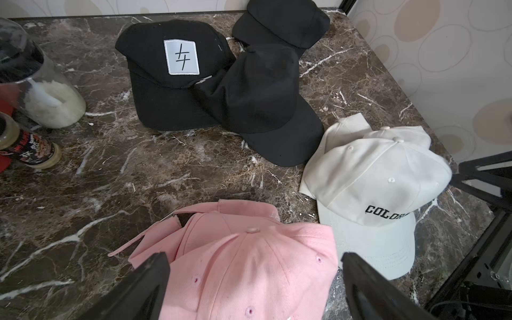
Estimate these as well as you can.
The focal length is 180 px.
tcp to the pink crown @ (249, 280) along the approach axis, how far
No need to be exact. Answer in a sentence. Counting only the direction the gripper points, the pink crown @ (249, 280) is ahead of the jaw tips by 1 inch.
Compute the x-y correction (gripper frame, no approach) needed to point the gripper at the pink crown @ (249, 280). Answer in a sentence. The alignment correction needed for the pink crown @ (249, 280) in the gripper's frame is 4 millimetres left and 60 millimetres down.
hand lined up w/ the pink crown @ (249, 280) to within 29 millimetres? No
